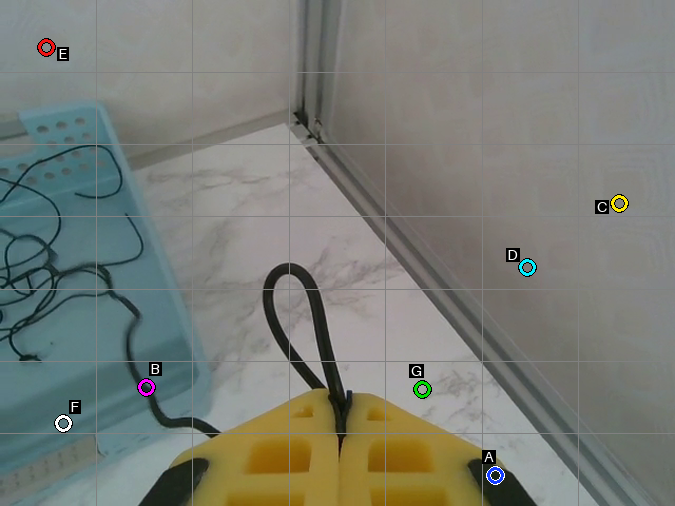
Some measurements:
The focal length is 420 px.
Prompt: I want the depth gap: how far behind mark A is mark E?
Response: 0.281 meters

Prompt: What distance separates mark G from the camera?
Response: 0.336 meters

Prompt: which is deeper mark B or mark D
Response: mark D

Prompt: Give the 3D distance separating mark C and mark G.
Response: 0.195 meters

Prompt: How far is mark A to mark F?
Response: 0.328 meters

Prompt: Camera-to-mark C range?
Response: 0.270 meters

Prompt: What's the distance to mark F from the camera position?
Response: 0.291 meters

